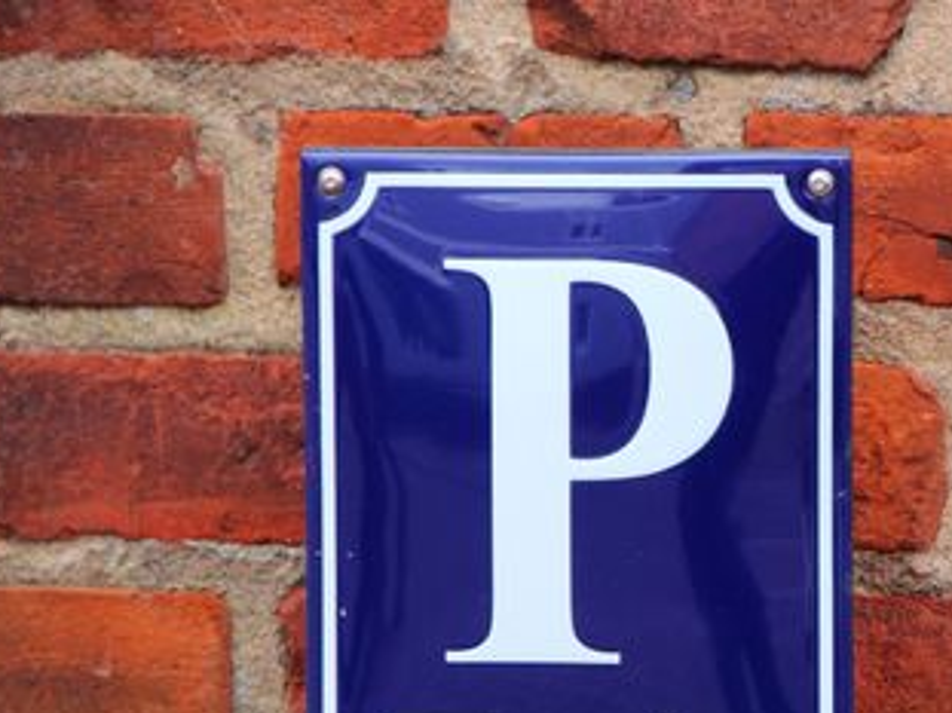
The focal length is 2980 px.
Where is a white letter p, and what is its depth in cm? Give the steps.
Pixel: (549, 439)
Opposite edges: (509, 659), (625, 264)
Size in the image = sqrt((625 - 509)**2 + (659 - 264)**2) = 412 px
Real size ~ 10.9 cm
Depth = focal length * real size / size in the image = 2980 * 10.9 / 412 = 78.8 cm
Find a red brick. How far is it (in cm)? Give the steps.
Pixel: (439, 139)
Opposite edges: (277, 172), (668, 117)
Size in the image = sqrt((668 - 277)**2 + (172 - 117)**2) = 395 px
Real size ~ 12.4 cm
Depth = focal length * real size / size in the image = 2980 * 12.4 / 395 = 93.5 cm
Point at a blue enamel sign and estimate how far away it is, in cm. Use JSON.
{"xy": [580, 518], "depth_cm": 78.6}
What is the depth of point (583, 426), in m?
0.784
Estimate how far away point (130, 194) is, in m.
0.934
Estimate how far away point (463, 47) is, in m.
0.934
